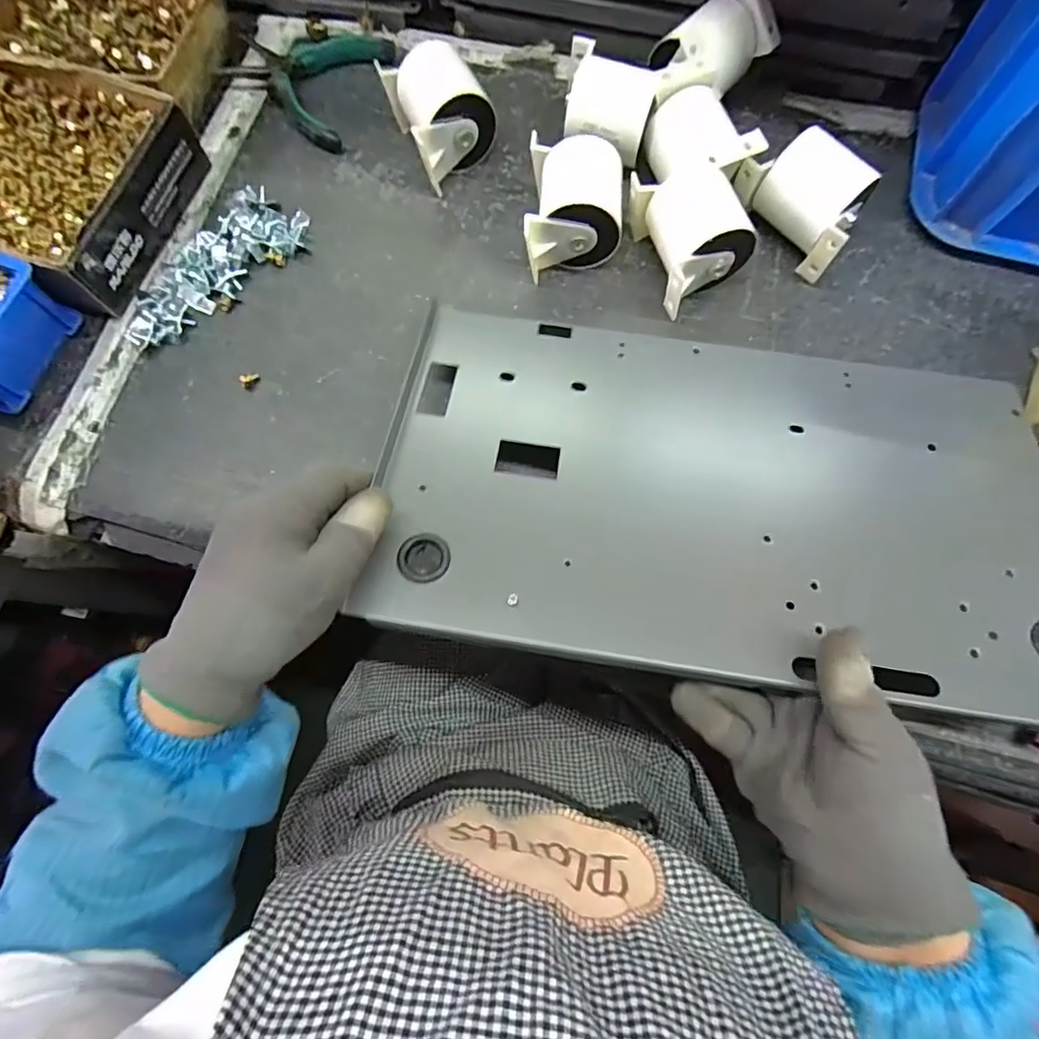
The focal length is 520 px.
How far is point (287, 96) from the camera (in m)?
0.45
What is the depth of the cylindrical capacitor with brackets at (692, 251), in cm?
39.3
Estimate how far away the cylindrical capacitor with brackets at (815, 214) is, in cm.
39.9
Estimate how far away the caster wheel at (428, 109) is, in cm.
42.9
